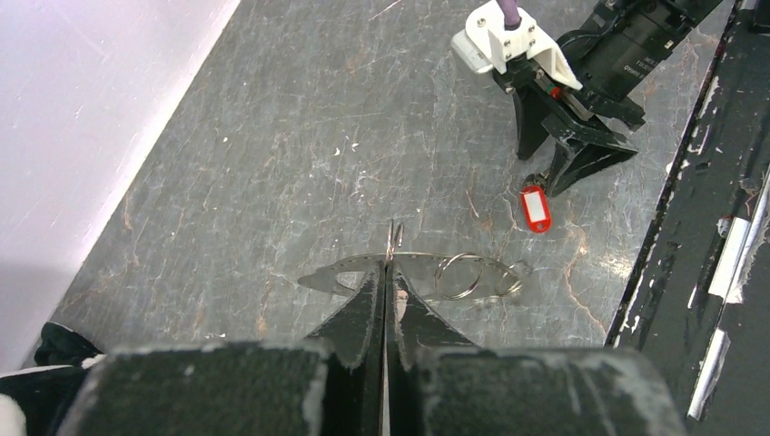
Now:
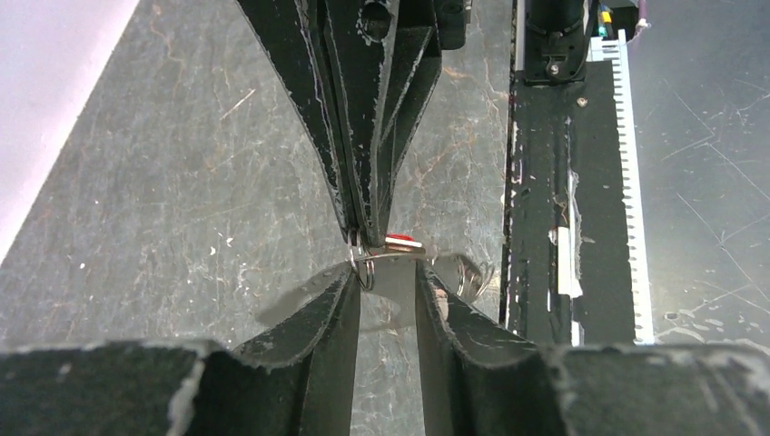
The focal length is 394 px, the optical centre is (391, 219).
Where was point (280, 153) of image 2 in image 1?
[422, 67]
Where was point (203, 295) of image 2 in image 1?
[321, 192]
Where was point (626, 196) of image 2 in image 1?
out of view
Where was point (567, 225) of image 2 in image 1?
[748, 218]
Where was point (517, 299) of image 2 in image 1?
[651, 283]
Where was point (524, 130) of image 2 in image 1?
[727, 89]
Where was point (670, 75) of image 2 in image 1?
out of view
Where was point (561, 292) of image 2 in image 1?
[713, 291]
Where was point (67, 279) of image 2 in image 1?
[212, 148]
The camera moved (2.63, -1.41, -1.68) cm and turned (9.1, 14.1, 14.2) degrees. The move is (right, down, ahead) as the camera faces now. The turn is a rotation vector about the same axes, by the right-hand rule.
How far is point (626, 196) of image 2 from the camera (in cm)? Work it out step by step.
Same point in image 1: out of view, so can't triangulate
Depth by eye: about 40.0 cm
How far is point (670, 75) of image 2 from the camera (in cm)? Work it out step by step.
Same point in image 1: out of view, so can't triangulate
Depth by eye: about 44.1 cm
